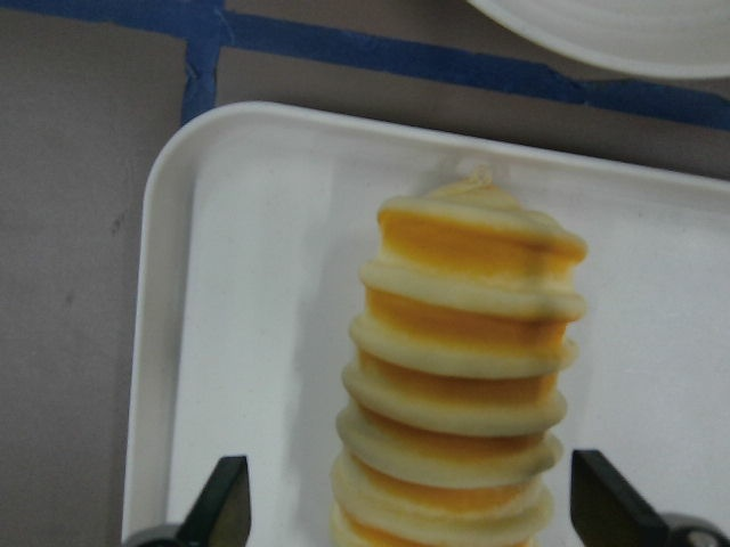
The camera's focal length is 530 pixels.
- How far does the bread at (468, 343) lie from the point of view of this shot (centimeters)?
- Roughly 13.4 centimeters.
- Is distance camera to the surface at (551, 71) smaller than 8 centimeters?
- No.
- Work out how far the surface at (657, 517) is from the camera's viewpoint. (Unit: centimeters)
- Roughly 11.1 centimeters.
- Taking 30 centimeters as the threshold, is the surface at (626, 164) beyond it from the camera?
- No.
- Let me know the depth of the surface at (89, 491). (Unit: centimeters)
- Roughly 19.3 centimeters.
